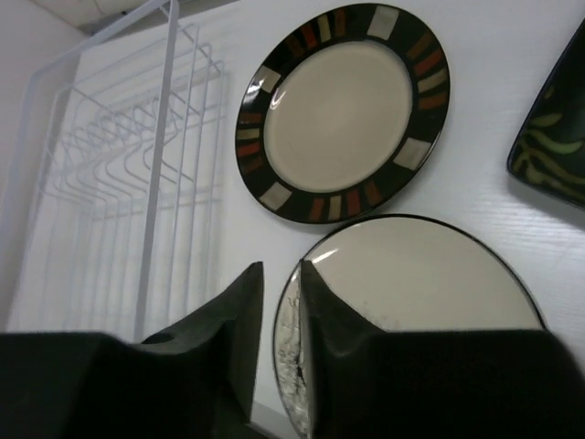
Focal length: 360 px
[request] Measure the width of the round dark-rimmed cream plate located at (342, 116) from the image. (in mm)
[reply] Approximately 217 millimetres
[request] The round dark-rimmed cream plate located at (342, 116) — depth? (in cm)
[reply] Approximately 35.7 centimetres
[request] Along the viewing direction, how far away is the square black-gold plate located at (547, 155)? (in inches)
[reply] Approximately 9.6 inches
